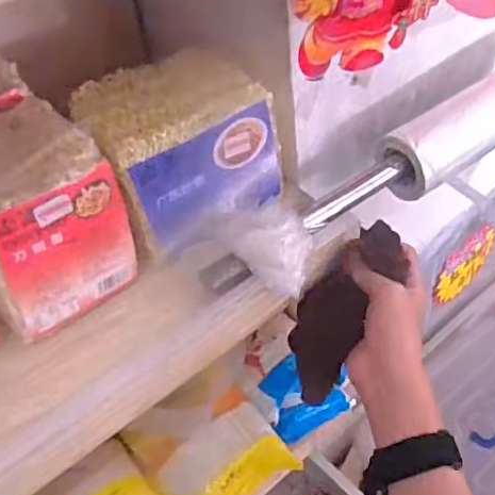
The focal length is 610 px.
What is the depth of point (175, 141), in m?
0.446
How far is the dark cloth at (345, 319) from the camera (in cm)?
52.3
